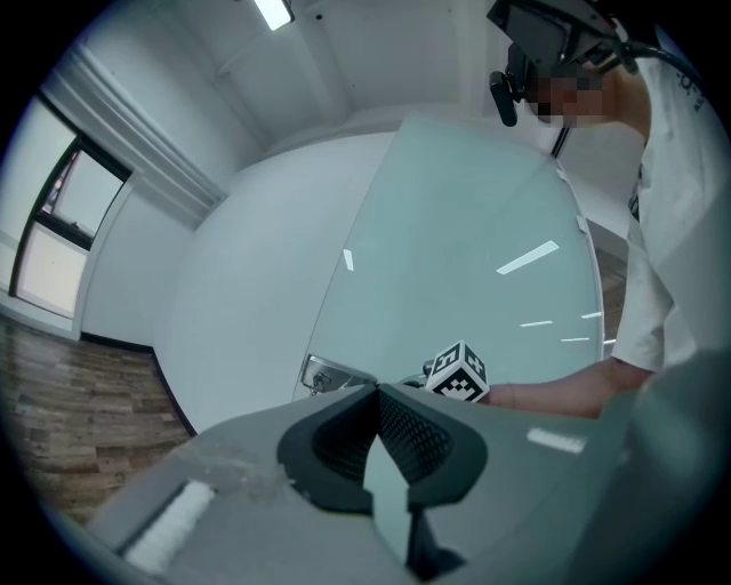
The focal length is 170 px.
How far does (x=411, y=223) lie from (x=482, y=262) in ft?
0.83

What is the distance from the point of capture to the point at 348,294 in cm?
51.9

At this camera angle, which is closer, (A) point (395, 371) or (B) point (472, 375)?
(B) point (472, 375)

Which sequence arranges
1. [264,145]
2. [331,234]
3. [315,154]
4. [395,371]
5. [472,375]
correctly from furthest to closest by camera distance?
[264,145] > [315,154] > [331,234] > [395,371] > [472,375]

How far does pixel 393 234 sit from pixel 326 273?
25.9 cm

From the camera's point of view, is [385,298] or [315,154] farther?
[315,154]

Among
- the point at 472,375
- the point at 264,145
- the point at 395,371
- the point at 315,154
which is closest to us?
the point at 472,375

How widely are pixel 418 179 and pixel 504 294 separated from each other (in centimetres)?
51.2

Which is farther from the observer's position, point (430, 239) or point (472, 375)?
point (430, 239)

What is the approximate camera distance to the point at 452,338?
1.364ft

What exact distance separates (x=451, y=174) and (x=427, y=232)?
12.36 inches

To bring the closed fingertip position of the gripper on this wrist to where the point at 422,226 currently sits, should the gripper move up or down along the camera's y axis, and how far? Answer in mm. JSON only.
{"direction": "up", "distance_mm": 271}

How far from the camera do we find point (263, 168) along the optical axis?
3.873ft

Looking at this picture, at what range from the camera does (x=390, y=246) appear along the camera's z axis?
531 millimetres

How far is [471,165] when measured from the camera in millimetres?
557

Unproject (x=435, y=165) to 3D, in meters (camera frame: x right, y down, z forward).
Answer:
(0.275, -0.536, 0.594)

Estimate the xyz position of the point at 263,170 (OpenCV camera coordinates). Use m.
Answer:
(-0.910, -1.057, 1.157)

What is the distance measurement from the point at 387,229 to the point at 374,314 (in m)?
0.29

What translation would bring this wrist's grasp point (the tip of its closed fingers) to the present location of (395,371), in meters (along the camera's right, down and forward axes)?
(0.061, 0.152, 0.317)

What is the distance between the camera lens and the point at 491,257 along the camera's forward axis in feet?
1.46

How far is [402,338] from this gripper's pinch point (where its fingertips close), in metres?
0.35

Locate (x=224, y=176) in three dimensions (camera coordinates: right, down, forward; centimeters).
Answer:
(-161.2, -130.8, 135.9)

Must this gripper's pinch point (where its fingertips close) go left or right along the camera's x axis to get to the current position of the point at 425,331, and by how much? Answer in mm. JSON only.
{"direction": "right", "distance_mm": 140}

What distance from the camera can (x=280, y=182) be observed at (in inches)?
37.94

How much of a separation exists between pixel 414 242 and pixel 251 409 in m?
0.84

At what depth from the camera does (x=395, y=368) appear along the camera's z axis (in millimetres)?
429

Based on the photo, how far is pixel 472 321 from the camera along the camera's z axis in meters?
0.41
